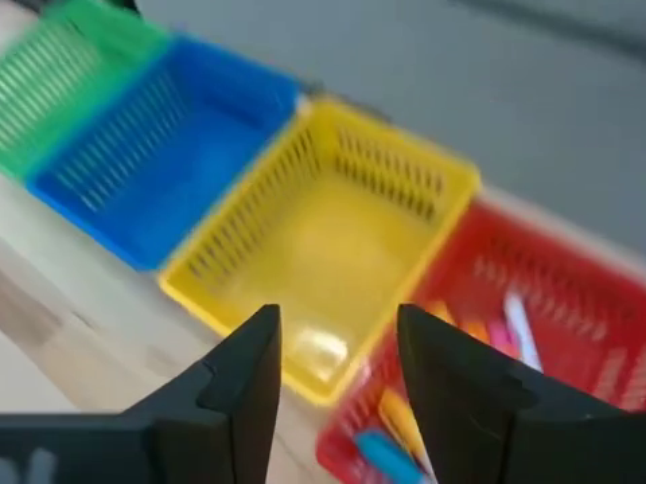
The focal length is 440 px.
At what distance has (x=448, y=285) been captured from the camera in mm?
266

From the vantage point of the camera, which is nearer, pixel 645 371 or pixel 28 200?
pixel 645 371

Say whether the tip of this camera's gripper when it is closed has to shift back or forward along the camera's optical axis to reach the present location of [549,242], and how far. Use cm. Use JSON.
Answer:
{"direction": "forward", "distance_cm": 11.8}

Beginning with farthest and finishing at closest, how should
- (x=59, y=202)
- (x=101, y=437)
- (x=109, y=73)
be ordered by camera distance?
(x=109, y=73), (x=59, y=202), (x=101, y=437)

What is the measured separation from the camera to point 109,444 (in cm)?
3.5

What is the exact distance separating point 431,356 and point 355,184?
231 mm

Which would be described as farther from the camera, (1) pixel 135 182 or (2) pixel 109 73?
(2) pixel 109 73

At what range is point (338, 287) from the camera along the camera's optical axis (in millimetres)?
278

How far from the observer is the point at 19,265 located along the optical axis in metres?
0.301

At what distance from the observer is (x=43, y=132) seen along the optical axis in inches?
13.84

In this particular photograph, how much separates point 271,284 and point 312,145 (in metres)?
0.095

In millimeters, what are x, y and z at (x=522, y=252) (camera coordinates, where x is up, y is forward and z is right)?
(-5, 241, 107)

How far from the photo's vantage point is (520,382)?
6.8cm

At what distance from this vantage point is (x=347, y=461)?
20.6cm

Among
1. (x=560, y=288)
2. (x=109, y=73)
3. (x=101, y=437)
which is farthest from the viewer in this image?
(x=109, y=73)

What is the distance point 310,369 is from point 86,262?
0.575 ft

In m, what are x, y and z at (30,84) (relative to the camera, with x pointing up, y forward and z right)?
(0.130, 0.343, -0.240)

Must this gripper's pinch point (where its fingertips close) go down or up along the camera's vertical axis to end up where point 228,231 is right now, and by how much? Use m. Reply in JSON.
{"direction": "up", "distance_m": 0.025}

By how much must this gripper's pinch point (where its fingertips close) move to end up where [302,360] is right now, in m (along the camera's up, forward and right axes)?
(-0.052, 0.150, -0.017)

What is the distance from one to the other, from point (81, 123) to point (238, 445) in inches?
11.22

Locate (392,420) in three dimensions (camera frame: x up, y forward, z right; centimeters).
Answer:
(-9.6, 23.6, 3.7)

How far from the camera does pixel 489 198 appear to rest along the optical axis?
0.300 meters

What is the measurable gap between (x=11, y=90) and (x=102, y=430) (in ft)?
1.316

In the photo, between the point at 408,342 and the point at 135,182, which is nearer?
the point at 408,342

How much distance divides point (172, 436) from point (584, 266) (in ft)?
0.767

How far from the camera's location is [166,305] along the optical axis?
282 millimetres

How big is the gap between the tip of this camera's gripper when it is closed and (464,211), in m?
0.152
